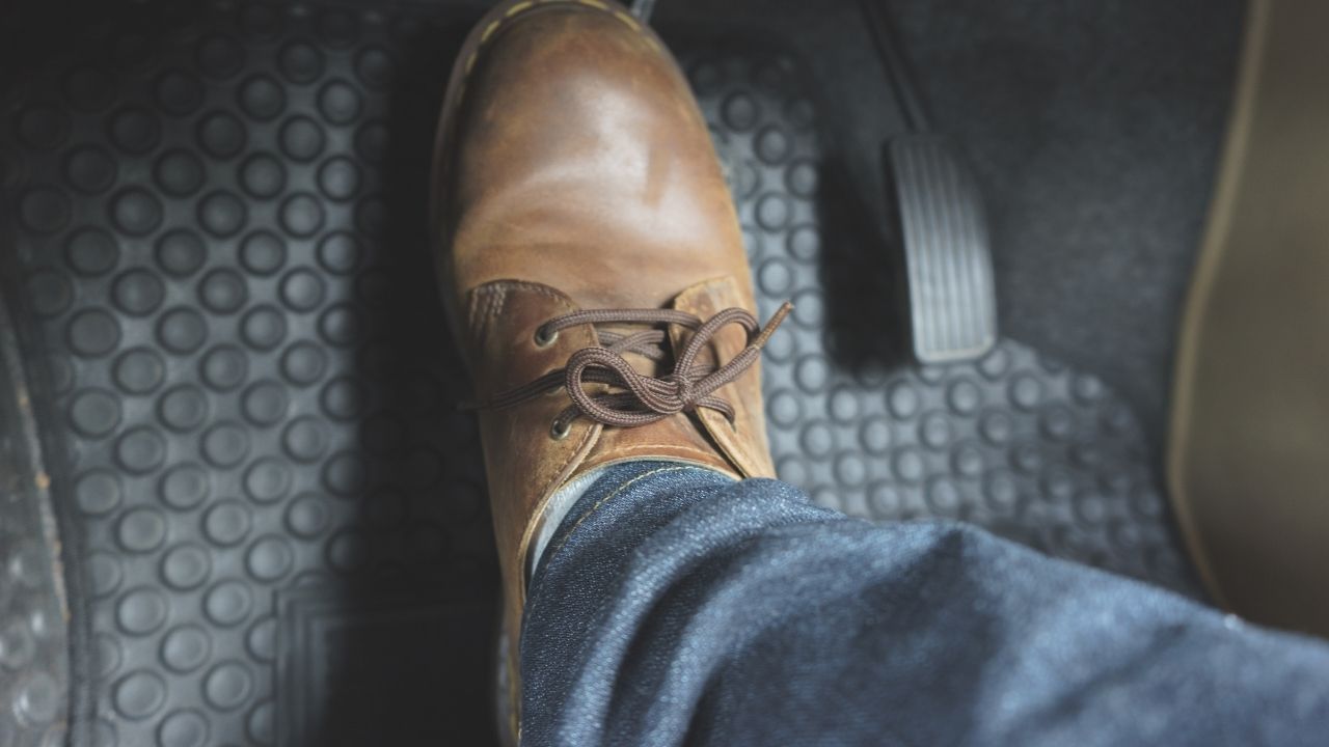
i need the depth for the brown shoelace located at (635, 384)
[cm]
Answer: approx. 47.0 cm
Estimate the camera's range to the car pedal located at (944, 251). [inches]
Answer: approx. 24.0 in
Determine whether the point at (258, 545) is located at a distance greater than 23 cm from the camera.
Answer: yes
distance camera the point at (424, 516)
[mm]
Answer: approx. 567 mm
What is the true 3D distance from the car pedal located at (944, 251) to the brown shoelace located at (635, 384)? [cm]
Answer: approx. 20.5 cm
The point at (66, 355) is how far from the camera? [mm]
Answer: approx. 538 mm
